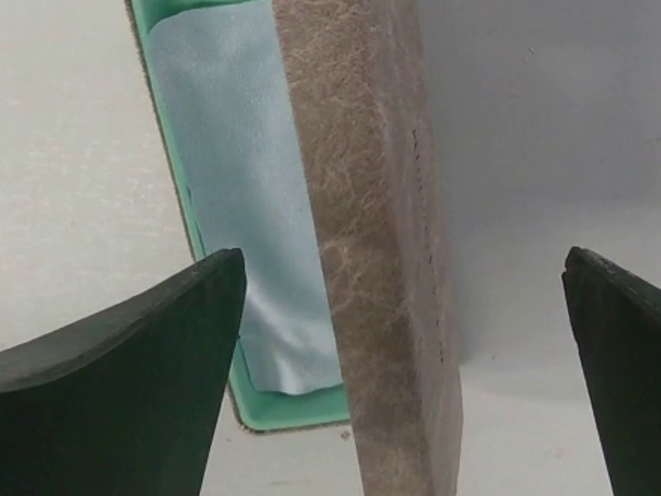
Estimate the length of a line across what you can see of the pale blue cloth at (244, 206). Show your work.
True span ≈ 14.0 cm
Edge pixels: (204, 7), (282, 391)
Apparent span = √((282 − 204)² + (391 − 7)²) = 392 px
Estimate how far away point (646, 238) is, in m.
0.209
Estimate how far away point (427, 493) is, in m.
0.138
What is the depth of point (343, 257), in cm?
11.9
